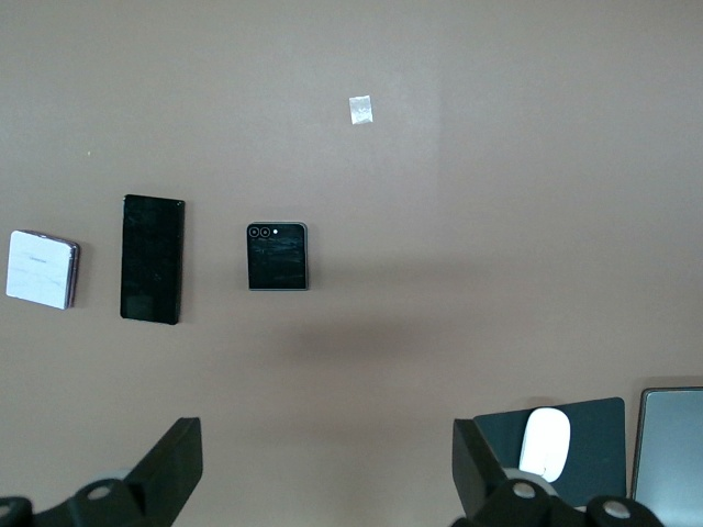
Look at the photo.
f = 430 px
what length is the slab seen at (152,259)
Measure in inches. 6.1 in.
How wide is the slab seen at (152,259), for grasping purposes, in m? 0.075 m.
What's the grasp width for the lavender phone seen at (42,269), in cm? 7.9 cm.
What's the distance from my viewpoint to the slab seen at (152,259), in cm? 52.2 cm.
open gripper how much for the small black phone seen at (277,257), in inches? 2.8 in.
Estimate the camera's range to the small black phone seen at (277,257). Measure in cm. 52.2 cm.
